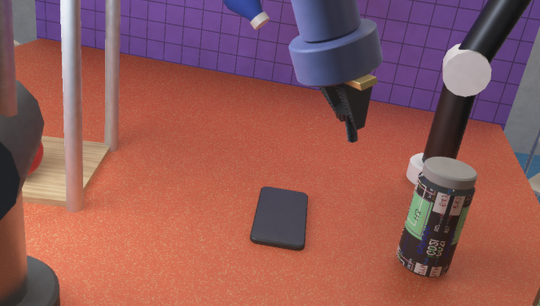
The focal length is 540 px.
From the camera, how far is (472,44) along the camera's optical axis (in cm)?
79.8

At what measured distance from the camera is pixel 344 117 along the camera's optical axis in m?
0.474

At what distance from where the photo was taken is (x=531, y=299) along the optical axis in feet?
2.140

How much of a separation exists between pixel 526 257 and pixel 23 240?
24.58 inches

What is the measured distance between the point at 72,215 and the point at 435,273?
452 mm

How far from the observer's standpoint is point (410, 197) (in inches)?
33.54

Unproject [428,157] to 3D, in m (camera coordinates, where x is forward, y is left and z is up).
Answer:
(0.880, -0.254, -0.007)

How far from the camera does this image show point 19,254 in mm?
463

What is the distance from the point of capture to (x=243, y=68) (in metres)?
1.308

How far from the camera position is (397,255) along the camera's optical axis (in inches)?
26.83

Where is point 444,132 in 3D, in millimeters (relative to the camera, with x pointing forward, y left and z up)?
(852, -270, 31)

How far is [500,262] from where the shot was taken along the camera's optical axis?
717mm

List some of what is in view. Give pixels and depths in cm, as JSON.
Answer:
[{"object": "phone", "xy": [280, 219], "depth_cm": 72.3}, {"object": "jar", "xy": [436, 216], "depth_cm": 62.5}]
